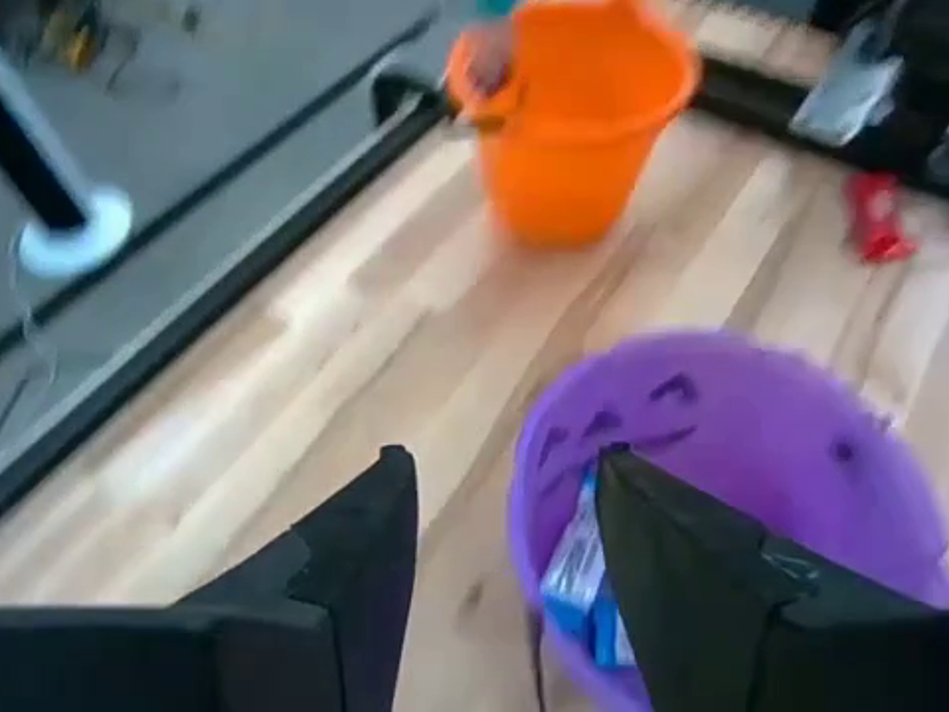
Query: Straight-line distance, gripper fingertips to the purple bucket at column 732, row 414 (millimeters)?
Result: That's about 264mm.
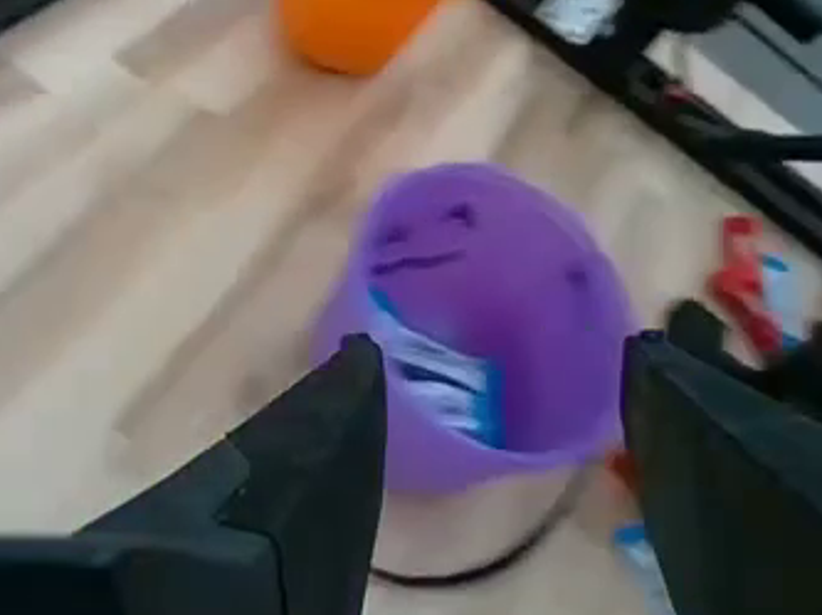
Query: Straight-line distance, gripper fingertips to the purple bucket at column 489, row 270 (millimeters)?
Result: That's about 421mm.
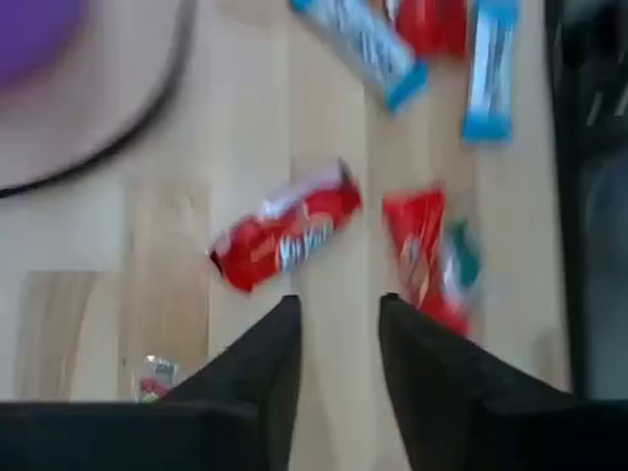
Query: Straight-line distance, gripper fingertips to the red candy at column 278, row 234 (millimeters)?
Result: That's about 120mm.
